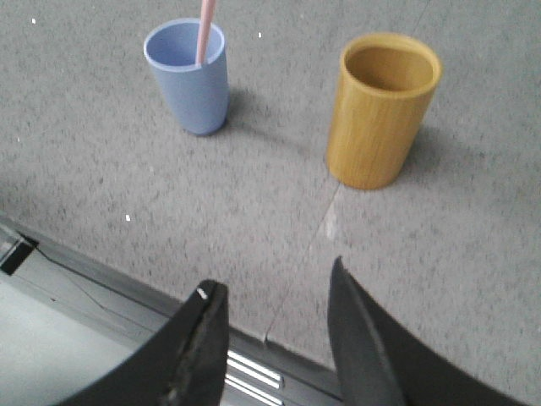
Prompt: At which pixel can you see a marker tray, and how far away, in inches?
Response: Not visible.

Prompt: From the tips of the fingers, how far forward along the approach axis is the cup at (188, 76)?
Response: 11.9 inches.

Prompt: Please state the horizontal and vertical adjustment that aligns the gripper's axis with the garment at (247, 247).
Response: Can't see any garment.

